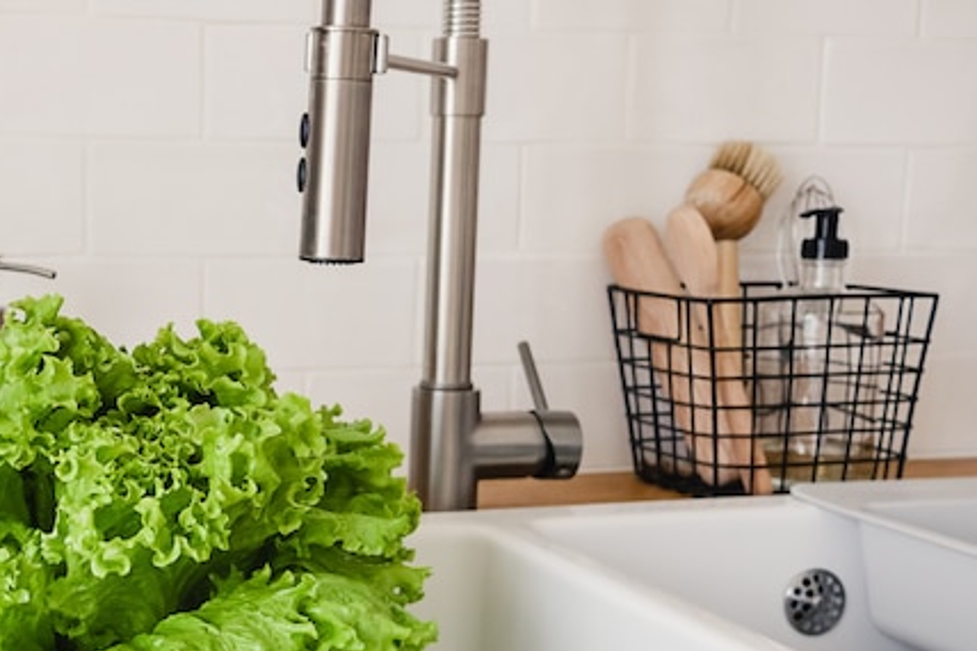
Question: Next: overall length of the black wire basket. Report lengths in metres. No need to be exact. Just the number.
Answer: 0.2

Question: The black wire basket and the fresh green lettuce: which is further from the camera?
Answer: black wire basket

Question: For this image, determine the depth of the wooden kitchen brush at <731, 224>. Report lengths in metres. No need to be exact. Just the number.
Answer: 1.8

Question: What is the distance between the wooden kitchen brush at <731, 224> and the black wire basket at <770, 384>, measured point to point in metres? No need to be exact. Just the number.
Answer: 0.1

